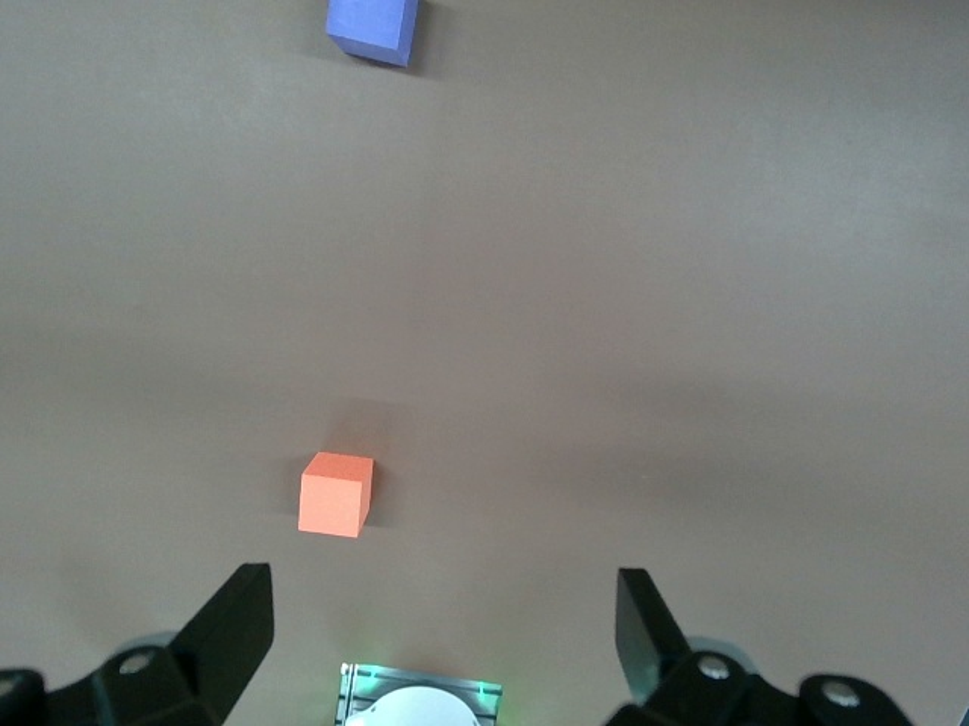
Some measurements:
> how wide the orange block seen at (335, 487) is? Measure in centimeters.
6.6 cm.
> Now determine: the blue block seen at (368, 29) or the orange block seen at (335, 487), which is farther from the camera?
The orange block.
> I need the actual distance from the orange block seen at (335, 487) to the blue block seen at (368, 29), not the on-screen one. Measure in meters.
0.411 m.
